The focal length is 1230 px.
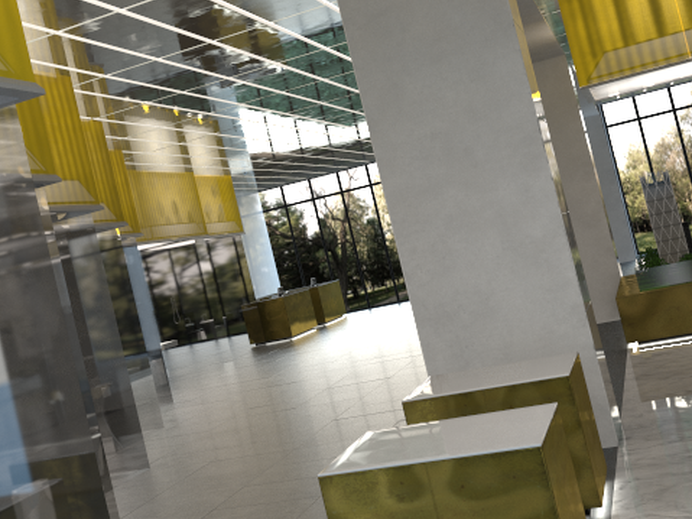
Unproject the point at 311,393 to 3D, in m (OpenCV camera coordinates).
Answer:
(-0.68, 2.54, 24.12)

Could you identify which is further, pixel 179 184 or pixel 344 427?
pixel 179 184

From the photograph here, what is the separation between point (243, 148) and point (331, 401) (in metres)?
13.9

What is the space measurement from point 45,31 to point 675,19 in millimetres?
10248

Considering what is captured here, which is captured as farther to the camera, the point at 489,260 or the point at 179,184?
the point at 179,184

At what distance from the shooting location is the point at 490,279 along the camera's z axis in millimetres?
13622

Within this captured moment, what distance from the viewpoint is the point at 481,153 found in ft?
44.5

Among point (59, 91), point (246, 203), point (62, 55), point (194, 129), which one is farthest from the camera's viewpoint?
point (246, 203)

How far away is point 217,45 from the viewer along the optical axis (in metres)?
18.8

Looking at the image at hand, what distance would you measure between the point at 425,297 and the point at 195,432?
864cm

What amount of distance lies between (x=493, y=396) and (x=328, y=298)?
128 ft

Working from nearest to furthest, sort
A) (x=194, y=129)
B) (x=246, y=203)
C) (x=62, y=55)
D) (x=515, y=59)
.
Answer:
(x=515, y=59)
(x=62, y=55)
(x=194, y=129)
(x=246, y=203)

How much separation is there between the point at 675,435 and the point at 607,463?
1.11 meters

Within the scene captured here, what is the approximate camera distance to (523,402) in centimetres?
1055

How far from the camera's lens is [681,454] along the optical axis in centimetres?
1252

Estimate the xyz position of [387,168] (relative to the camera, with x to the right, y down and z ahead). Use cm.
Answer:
(40, -96, 1377)

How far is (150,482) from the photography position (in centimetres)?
1660

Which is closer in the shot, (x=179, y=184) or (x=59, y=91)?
(x=59, y=91)

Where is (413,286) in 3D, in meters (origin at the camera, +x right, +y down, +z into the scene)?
(0.66, 0.29, 13.78)

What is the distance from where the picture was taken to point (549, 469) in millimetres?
7662

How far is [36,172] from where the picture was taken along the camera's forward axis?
41.0 feet

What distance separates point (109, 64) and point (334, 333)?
24.8 metres

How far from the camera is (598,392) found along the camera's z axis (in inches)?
531
